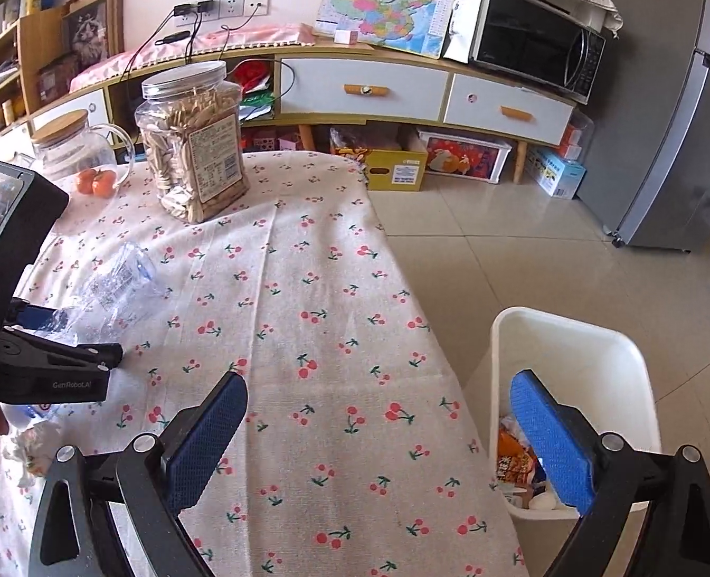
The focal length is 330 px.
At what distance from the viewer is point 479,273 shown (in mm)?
742

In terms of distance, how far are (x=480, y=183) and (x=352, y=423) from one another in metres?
1.070

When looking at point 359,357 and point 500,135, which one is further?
point 500,135

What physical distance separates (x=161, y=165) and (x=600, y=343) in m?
0.530

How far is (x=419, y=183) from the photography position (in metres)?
0.939

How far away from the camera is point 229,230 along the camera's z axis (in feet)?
0.954

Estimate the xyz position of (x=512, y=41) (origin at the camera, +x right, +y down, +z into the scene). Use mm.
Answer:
(421, -692, 631)

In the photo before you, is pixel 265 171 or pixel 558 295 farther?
pixel 558 295

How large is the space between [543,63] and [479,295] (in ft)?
2.445

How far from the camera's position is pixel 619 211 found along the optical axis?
84.8 cm

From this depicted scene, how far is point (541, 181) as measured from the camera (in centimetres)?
110.3

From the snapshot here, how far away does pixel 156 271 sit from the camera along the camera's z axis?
0.252 meters

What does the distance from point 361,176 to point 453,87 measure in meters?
0.656

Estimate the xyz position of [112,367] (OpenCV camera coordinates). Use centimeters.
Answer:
(-17.5, 5.6, 18.0)

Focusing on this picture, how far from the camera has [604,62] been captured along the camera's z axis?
711mm

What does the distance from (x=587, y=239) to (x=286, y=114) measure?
104.7cm

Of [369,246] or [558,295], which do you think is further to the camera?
[558,295]

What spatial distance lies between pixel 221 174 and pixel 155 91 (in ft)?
0.375

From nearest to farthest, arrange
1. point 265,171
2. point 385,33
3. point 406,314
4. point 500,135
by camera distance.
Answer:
point 406,314 → point 265,171 → point 385,33 → point 500,135

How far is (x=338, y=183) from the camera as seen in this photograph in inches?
14.52

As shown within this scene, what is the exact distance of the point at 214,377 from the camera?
7.72 inches

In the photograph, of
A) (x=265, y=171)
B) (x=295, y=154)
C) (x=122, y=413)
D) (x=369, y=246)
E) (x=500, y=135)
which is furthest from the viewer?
(x=500, y=135)

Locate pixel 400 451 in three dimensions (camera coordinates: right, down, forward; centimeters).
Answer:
(2.6, 9.8, 17.7)
